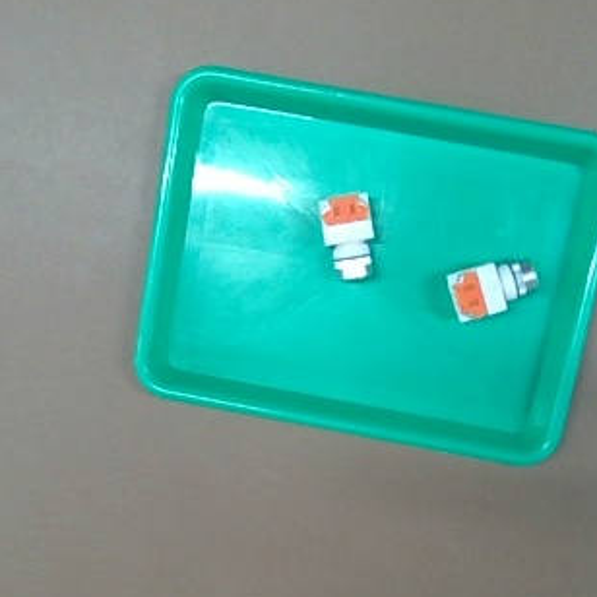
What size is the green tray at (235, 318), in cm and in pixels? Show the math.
Physical size ≈ 33.8 cm
Edge pixels: (154, 228), (593, 305)
Size in pixels = √((593 - 154)² + (305 - 228)²) = 446 px
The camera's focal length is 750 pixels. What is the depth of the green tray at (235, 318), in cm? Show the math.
Distance from the camera = focal length × physical size / size in pixels = 750 × 33.8 / 446 = 56.8 cm
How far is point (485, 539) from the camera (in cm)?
62.4
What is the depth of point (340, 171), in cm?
58.1
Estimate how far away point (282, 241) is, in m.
0.594
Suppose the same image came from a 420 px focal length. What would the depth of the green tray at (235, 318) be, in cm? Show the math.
Distance from the camera = focal length × physical size / size in pixels = 420 × 33.8 / 446 = 31.8 cm
